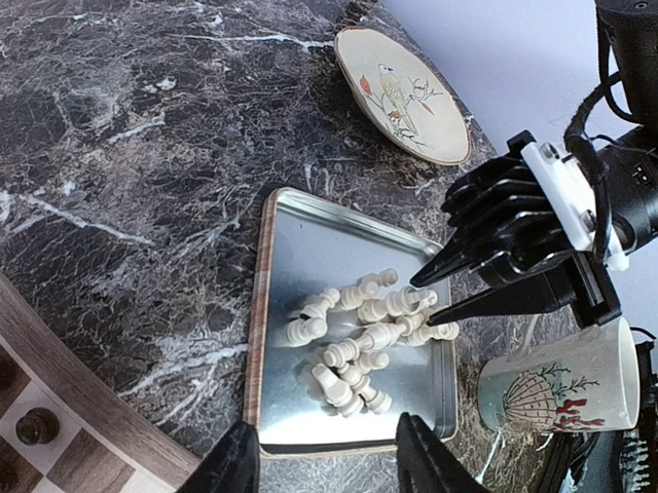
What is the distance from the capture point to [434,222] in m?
0.334

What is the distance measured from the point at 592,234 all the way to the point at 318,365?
0.164m

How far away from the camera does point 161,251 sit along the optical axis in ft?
0.612

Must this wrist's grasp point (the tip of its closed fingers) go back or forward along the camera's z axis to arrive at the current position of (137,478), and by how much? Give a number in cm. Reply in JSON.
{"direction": "forward", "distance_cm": 2.4}

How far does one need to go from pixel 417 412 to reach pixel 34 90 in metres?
0.359

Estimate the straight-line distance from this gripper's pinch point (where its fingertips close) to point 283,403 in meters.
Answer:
0.109

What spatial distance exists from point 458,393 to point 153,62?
0.368 m

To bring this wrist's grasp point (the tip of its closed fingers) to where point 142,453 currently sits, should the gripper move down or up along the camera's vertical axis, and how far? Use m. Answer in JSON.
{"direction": "down", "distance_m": 0.036}

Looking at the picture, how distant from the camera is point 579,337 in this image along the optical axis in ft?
0.729

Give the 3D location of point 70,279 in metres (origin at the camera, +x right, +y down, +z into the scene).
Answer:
(-0.130, 0.017, 0.152)

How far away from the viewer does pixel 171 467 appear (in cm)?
12.6

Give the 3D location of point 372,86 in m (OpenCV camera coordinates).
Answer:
(0.056, -0.171, 0.347)

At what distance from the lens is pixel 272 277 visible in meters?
0.218

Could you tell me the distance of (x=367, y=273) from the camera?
260mm

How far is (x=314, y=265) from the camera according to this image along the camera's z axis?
0.780 feet

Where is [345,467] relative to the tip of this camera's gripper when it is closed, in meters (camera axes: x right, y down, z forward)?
(0.014, 0.087, 0.104)

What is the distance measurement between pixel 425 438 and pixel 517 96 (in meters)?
0.612

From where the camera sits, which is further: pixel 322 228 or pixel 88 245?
pixel 322 228

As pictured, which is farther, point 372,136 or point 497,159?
point 372,136

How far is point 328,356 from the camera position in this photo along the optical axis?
209mm

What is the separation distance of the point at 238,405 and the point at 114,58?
0.255 m

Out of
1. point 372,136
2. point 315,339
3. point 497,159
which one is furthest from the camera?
point 372,136

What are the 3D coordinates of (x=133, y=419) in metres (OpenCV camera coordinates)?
(-0.081, 0.075, 0.126)

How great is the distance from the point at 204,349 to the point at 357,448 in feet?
0.377

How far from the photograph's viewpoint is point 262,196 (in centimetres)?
23.7

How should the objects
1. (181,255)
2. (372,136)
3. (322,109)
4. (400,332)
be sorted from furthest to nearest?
(372,136), (322,109), (400,332), (181,255)

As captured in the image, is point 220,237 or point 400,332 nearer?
point 220,237
